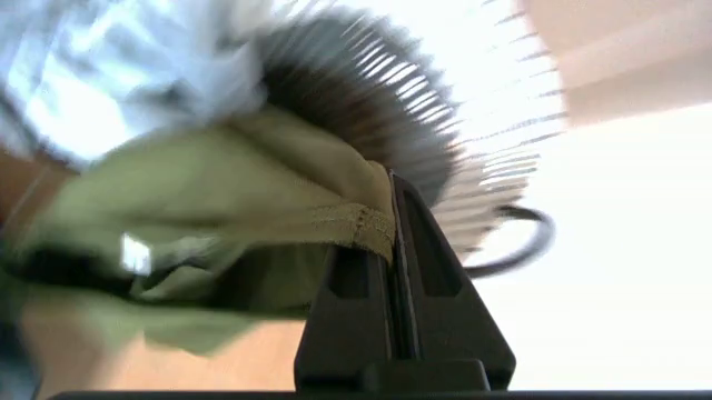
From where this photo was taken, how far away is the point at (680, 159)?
about 24.6in

